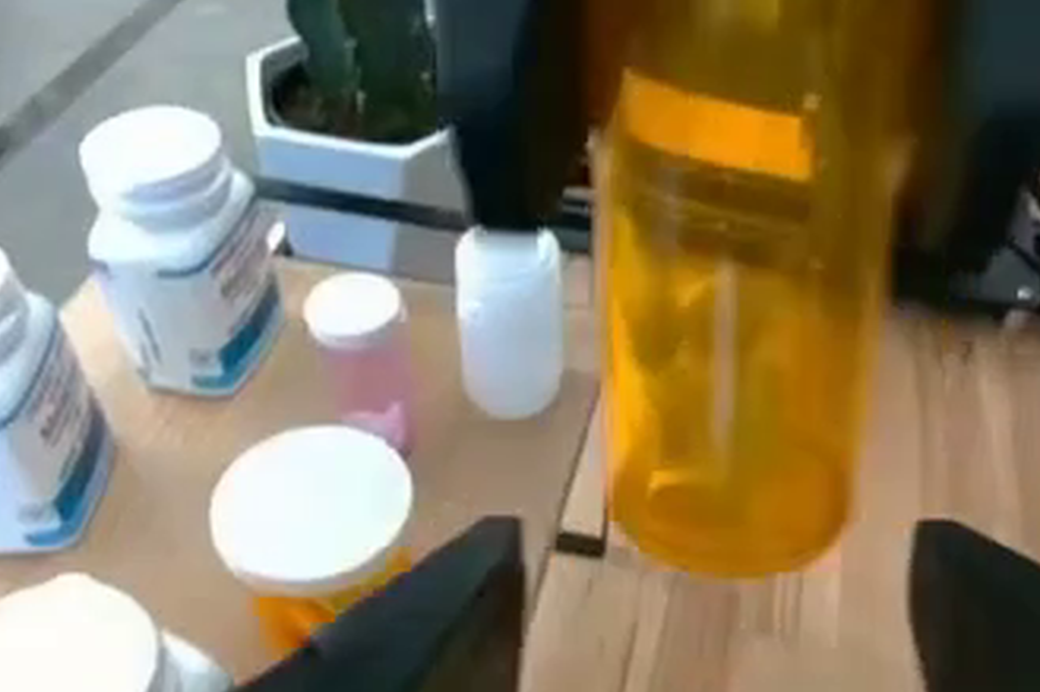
With only the camera's flash as light, would the cactus receive more flash light than the pink vial?
1. yes 2. no
2.
To slide the white cap @ <311, 503> toward the centre of the photo, which side of it should you push on, left or right?
1. left 2. right
1.
Calling sorted(objects, key=lambda o: o.y) on pixel coordinates with y pointing down, which is first, the cactus or the white cap @ <311, 503>?
1. the cactus 2. the white cap
1.
Which fits the blank to make this true, farther from or closer to: 'the pink vial is ___ the camera than the cactus'?
1. closer to 2. farther from
1.
